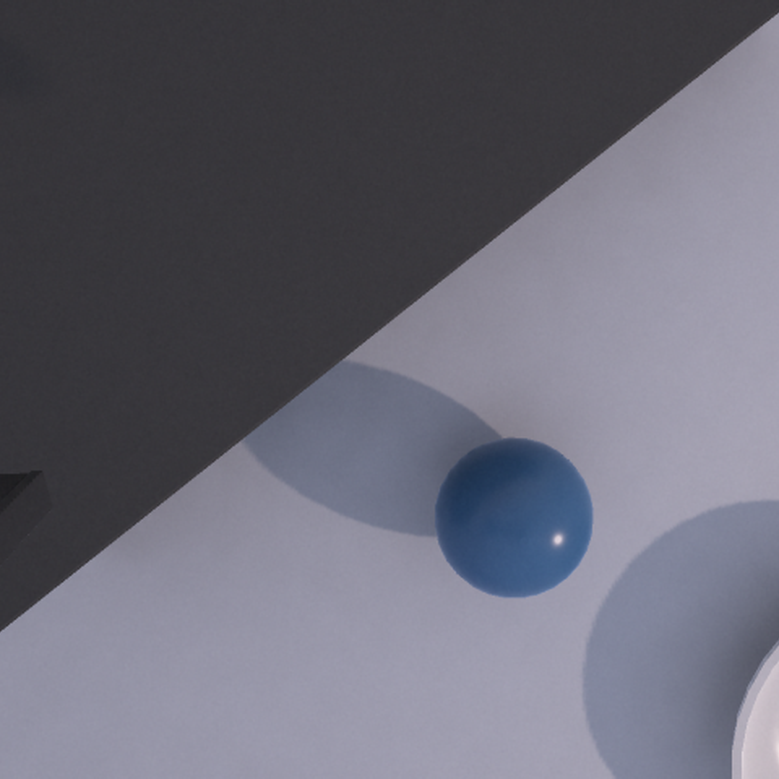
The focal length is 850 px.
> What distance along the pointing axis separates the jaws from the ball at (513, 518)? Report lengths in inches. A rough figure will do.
3 in.
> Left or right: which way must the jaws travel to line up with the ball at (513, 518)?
Right.
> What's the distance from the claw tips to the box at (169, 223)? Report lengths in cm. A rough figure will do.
9 cm.
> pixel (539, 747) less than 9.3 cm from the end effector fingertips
No.
